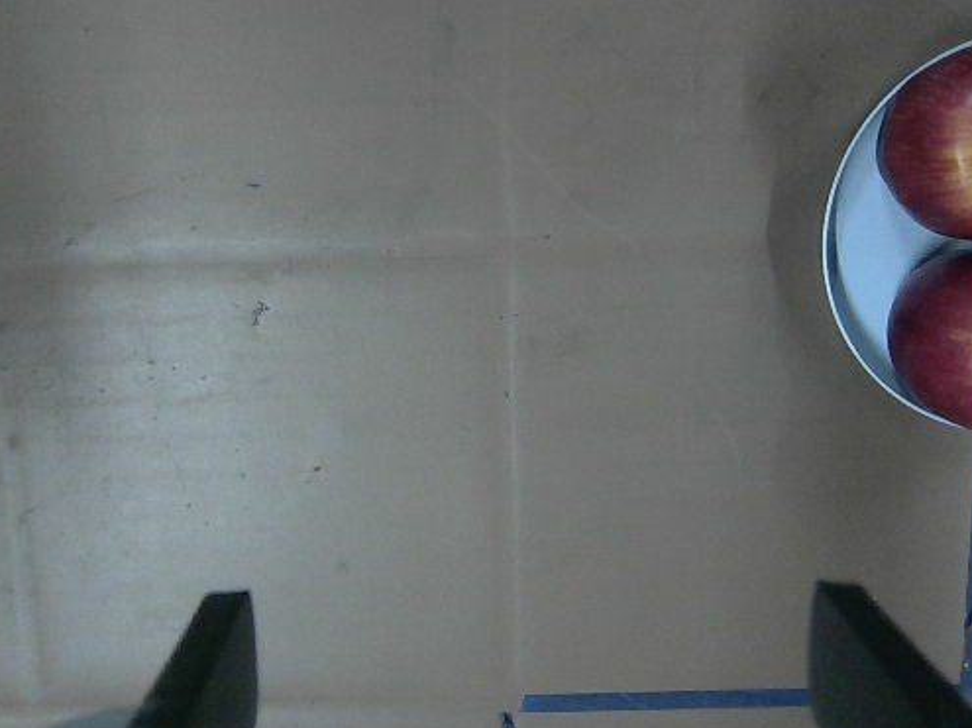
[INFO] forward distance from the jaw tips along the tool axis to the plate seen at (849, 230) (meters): 0.262
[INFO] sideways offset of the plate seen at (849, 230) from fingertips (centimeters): 16.3 right
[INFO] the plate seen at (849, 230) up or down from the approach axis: up
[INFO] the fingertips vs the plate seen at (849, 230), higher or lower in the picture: lower
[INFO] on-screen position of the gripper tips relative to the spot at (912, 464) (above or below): below
